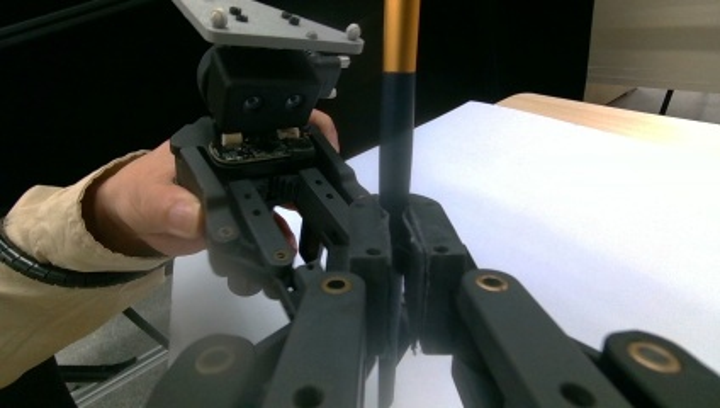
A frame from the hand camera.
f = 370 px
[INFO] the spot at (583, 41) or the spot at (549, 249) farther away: the spot at (583, 41)
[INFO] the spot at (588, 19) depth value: 110 cm
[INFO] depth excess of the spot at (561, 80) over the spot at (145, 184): 107 cm
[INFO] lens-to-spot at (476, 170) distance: 42 cm
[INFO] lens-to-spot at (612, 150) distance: 38 cm
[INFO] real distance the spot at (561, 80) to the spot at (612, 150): 104 cm
